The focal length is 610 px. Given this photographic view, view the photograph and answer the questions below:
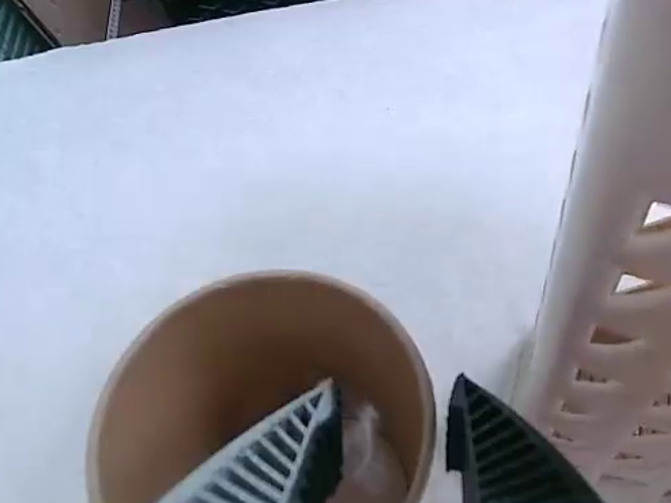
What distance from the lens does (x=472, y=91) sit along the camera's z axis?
281mm

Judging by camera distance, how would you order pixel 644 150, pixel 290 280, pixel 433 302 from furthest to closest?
1. pixel 433 302
2. pixel 290 280
3. pixel 644 150

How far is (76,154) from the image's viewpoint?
301 millimetres

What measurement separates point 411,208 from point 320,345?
9.2cm

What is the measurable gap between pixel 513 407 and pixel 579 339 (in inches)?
3.40

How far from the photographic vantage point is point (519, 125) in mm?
266

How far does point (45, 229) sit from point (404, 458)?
19.1 cm

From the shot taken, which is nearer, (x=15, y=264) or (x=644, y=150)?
(x=644, y=150)

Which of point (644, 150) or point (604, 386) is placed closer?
point (644, 150)

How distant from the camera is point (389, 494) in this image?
0.188 m

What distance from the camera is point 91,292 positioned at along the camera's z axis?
258 mm

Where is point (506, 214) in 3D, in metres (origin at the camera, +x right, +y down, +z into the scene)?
(0.069, -0.015, 0.244)

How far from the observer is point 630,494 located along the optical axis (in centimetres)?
16.5

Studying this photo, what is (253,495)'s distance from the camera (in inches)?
3.88

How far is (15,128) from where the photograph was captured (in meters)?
0.317

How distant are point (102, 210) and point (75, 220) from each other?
12 mm

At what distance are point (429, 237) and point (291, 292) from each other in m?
0.095

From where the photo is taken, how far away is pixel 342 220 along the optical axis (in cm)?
25.6

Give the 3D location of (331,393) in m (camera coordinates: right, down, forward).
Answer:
(-0.001, 0.031, 0.133)

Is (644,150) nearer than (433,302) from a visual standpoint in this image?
Yes

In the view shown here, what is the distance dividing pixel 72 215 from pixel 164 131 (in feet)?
0.186

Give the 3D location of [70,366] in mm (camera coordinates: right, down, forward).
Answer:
(-101, 44, 241)

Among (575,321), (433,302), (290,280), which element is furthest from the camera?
(433,302)
